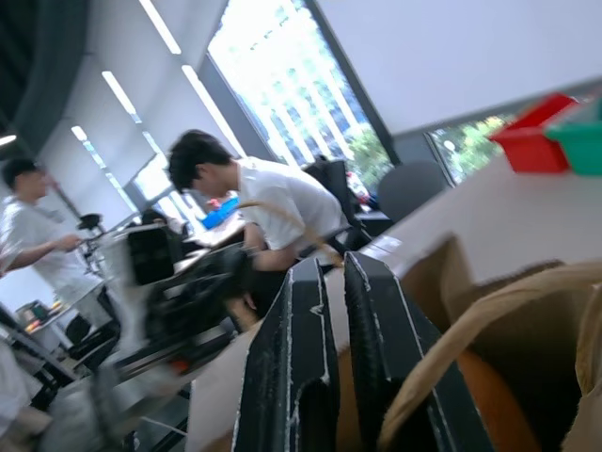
i need the depth for pixel 382,256 -> roughly 67.3 centimeters
Camera-wise, pixel 72,415 or pixel 175,314, which is closer? -> pixel 175,314
Estimate, in the real 3D scene, the distance from pixel 158,292 to pixel 382,256. -> roughly 48.5 centimeters
Estimate how far pixel 228,250 lies from pixel 175,314 in the physical scene. -> roughly 5.8 centimeters
If you measured from the camera, would pixel 284,173 or pixel 167,375 be closer? -> pixel 167,375
What's the distance to pixel 158,292 from the camera position? -> roughly 26.0 centimeters
